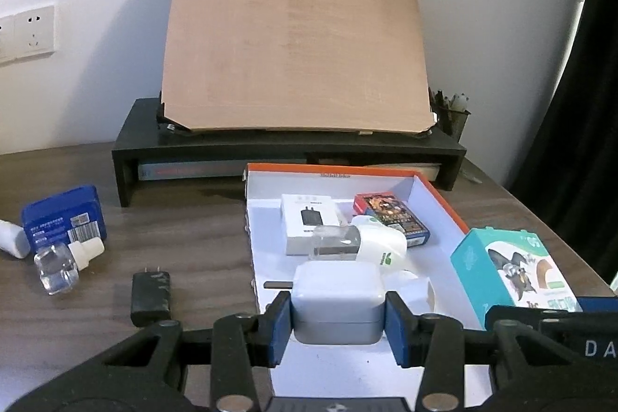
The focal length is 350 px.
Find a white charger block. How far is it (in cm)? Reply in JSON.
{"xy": [336, 296], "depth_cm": 13.7}
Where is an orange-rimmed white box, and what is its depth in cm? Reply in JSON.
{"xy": [310, 370], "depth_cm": 24.9}
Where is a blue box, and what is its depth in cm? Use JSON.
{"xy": [500, 267], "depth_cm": 18.3}
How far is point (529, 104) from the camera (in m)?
0.810
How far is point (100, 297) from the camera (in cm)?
25.4
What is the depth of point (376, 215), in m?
0.406
